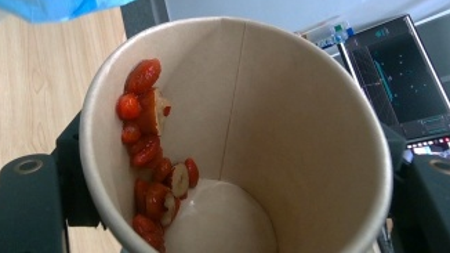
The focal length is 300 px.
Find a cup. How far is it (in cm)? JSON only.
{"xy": [236, 143], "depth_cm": 13.5}
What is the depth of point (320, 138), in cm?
9.1
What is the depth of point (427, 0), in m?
1.42
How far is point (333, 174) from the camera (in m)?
0.08
